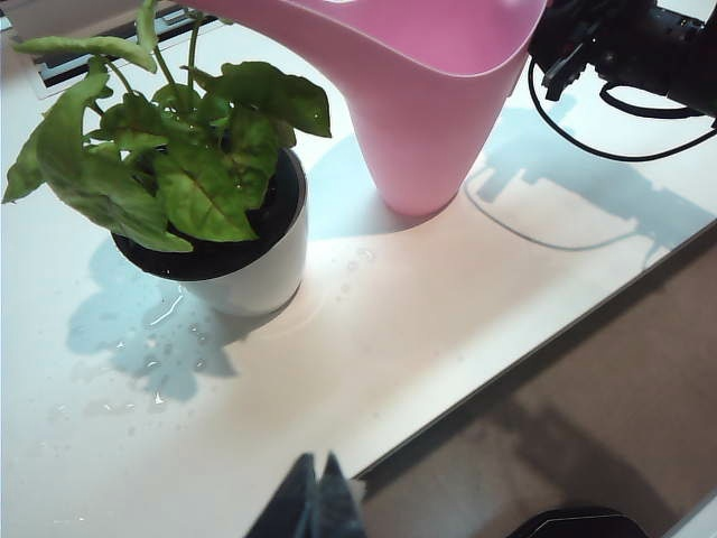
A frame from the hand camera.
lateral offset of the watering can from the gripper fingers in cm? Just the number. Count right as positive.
+4
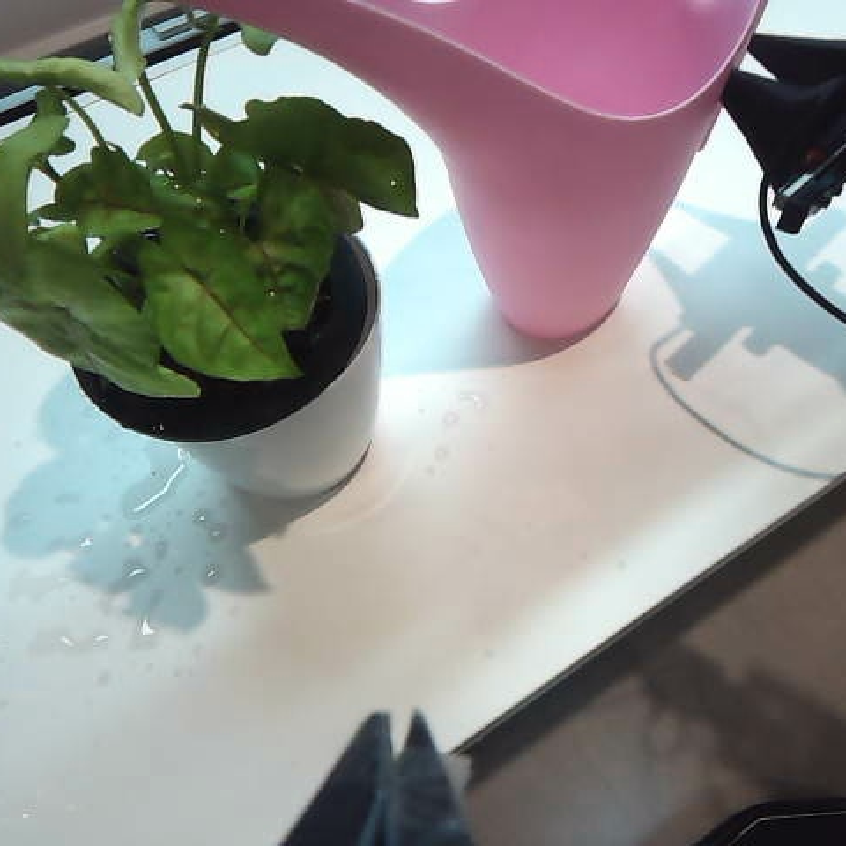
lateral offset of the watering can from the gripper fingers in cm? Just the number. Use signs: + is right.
+4
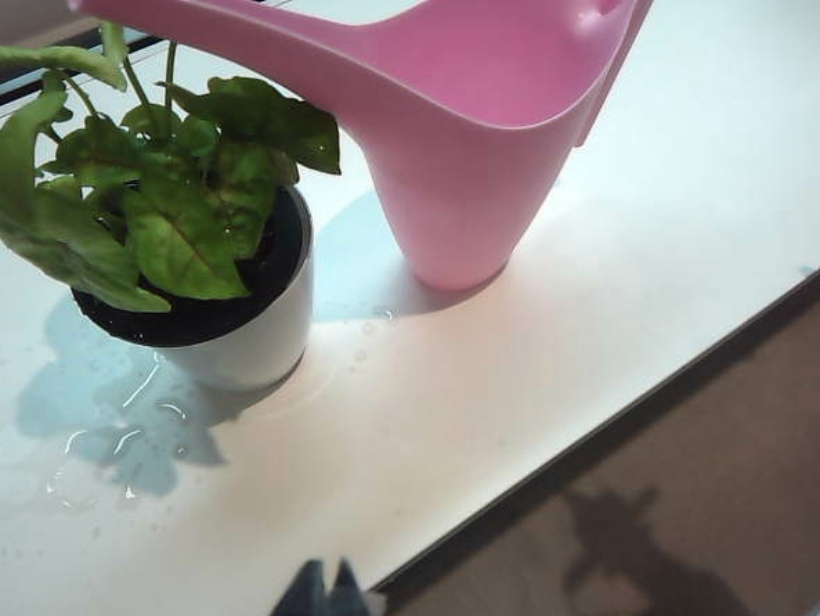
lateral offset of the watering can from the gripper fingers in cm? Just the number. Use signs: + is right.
+5
